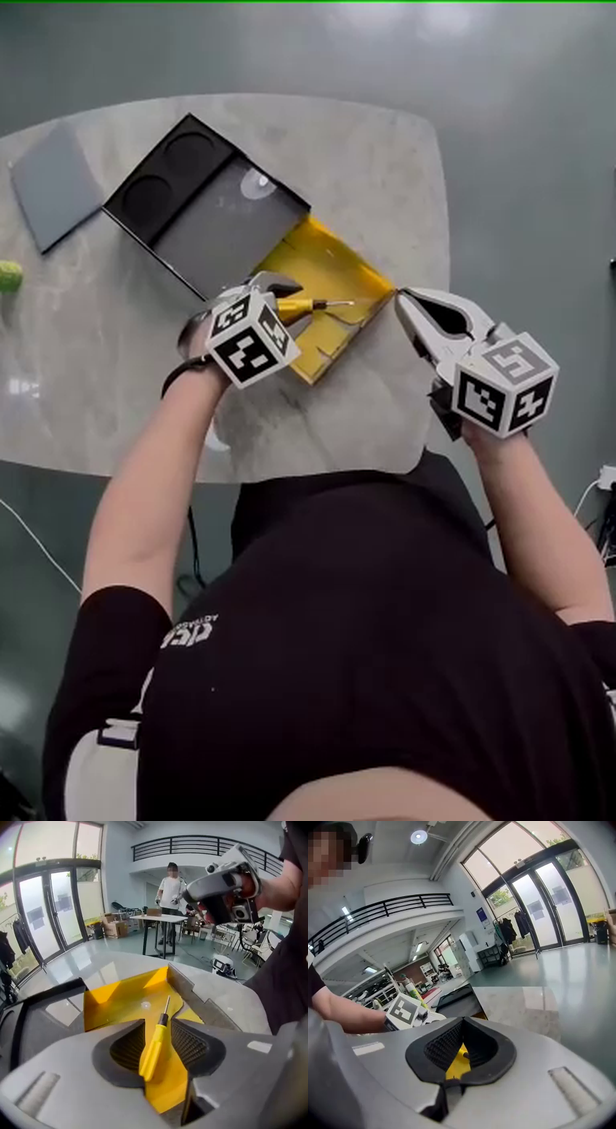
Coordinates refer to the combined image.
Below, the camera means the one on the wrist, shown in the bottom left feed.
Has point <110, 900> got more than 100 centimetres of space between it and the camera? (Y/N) Y
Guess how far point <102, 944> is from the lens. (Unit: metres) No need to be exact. 2.39 metres
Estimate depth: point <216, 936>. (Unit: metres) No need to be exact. 2.58 metres
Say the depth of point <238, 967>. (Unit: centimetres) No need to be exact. 154 centimetres
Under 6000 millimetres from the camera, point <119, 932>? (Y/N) Y
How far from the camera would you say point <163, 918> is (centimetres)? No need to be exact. 108 centimetres
